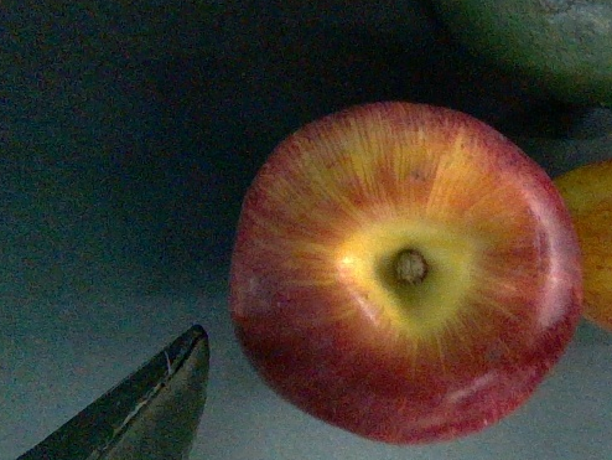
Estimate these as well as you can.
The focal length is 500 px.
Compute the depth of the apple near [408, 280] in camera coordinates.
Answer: 3.7 inches
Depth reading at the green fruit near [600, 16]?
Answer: 4.8 inches
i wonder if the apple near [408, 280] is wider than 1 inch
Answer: yes
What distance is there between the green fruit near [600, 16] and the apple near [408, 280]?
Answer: 3.3 inches
